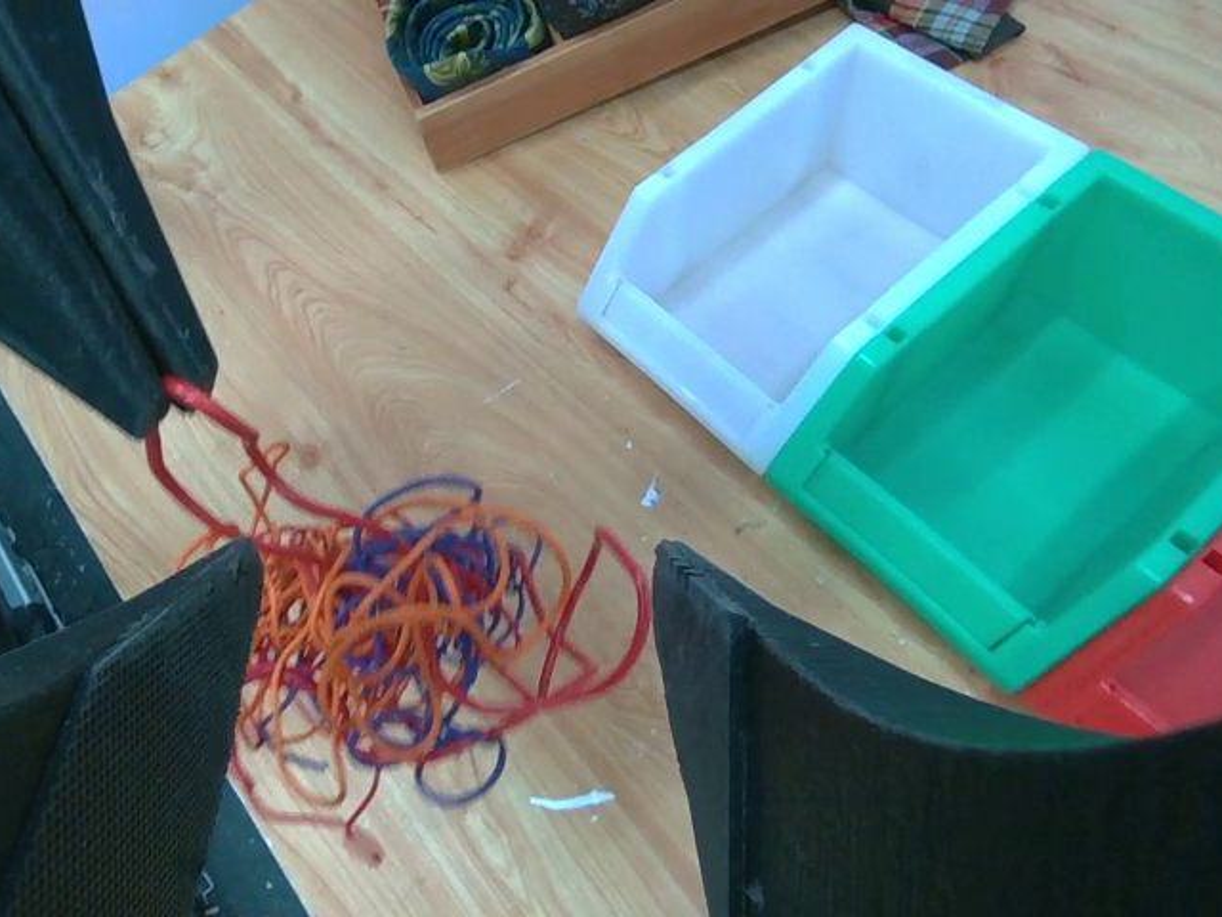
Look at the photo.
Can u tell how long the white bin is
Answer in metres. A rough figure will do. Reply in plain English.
0.19 metres end to end.
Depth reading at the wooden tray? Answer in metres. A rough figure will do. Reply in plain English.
Looks like 0.46 metres.
